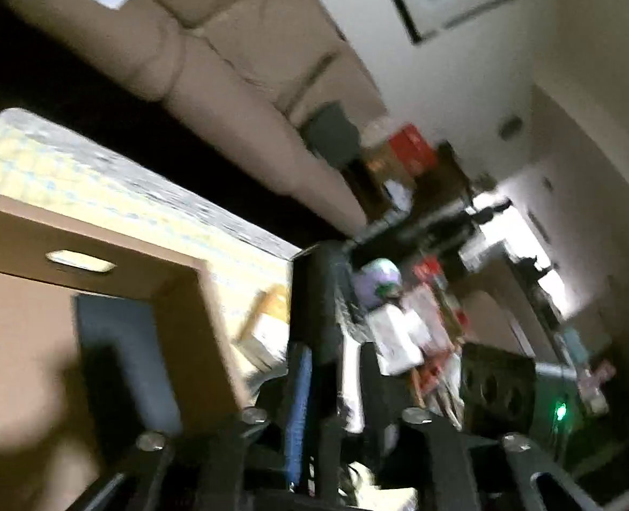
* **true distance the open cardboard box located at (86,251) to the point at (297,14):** 136 centimeters.
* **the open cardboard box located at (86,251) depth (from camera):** 19 centimeters.
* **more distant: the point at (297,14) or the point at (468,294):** The point at (468,294).
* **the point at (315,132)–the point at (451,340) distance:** 115 centimeters.
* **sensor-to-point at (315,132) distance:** 152 centimeters.
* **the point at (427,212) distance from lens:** 254 centimeters.
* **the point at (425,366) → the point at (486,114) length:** 262 centimeters.
